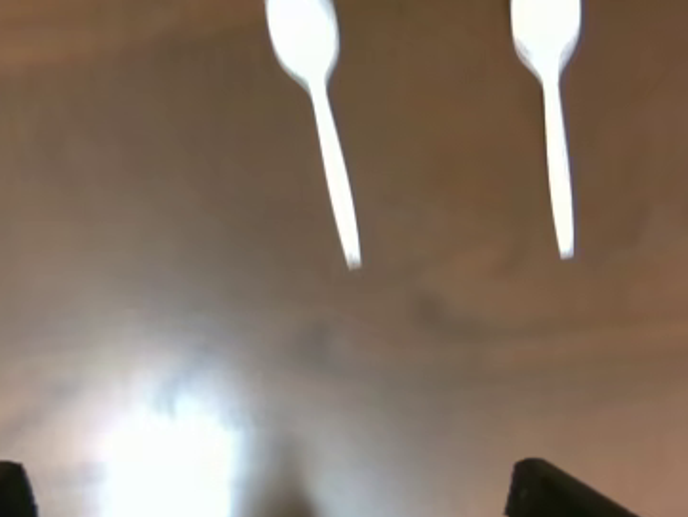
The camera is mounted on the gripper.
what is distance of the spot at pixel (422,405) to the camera About 0.390 m
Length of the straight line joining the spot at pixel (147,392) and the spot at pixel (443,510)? About 0.203 m
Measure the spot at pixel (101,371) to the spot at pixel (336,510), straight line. About 0.173 m
